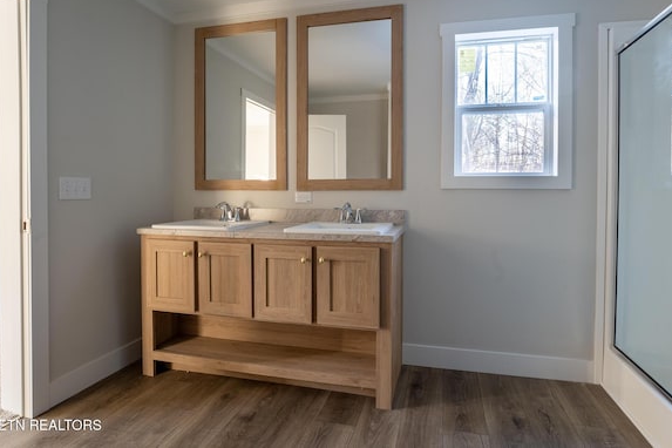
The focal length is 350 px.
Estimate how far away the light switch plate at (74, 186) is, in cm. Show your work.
Opposite edges: (58, 188), (91, 188)
True span ≈ 17.7 cm
Apparent span = 91 - 58 = 33 px
Depth = focal length * true span / apparent span = 350 * 17.7 / 33 = 187.7 cm
